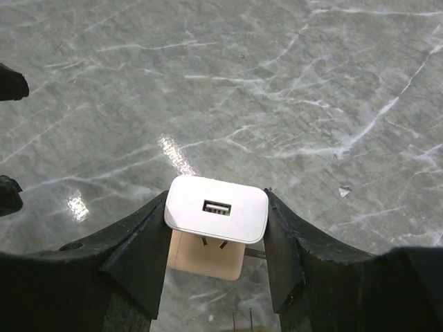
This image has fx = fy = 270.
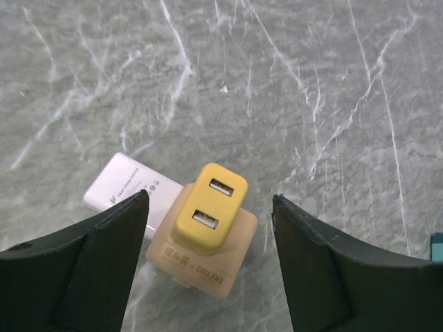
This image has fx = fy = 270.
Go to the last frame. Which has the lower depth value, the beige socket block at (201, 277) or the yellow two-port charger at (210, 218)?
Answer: The yellow two-port charger, it seems.
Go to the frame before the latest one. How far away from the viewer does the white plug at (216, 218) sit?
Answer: Roughly 12.1 cm.
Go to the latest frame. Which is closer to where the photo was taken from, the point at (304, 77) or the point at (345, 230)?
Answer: the point at (345, 230)
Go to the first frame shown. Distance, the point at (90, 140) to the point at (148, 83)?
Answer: I'd say 8.2 cm.
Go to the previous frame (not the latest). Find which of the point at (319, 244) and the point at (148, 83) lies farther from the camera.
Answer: The point at (148, 83), by depth.
